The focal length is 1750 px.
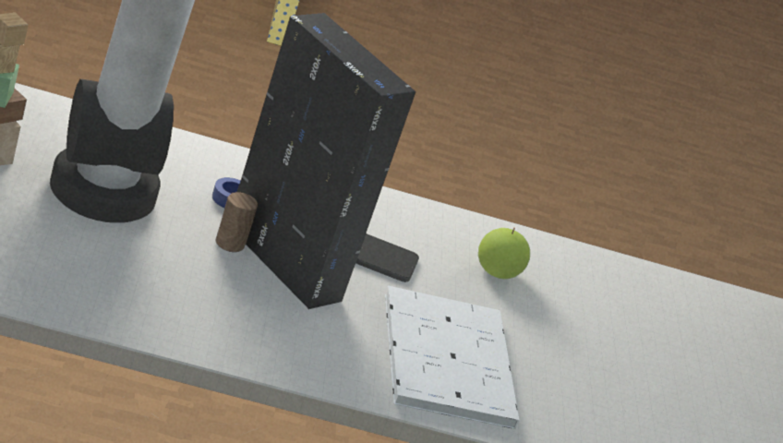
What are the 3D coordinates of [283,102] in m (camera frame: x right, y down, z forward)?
(-0.133, -0.146, 2.156)

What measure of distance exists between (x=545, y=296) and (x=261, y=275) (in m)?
0.406

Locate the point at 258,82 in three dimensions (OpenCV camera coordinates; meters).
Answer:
(-0.322, -0.335, 4.228)

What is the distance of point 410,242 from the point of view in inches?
93.80

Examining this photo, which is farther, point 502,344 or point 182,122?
point 182,122

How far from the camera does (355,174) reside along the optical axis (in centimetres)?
207.6

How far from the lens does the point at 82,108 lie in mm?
2140

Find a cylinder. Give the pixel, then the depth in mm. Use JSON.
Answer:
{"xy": [236, 221], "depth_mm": 2208}

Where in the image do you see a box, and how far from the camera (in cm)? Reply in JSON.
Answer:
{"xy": [321, 157], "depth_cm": 211.5}

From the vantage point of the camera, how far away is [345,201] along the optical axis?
209.4 centimetres

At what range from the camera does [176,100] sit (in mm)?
4041

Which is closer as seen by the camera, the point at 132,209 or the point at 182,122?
the point at 132,209

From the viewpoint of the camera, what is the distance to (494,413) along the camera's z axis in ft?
6.854

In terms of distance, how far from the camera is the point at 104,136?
7.056 ft

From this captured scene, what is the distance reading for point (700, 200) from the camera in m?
4.407

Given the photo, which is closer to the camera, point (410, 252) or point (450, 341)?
point (450, 341)

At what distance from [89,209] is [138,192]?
0.067 metres

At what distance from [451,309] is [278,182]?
27.9 centimetres

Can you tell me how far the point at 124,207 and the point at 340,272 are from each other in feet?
0.932
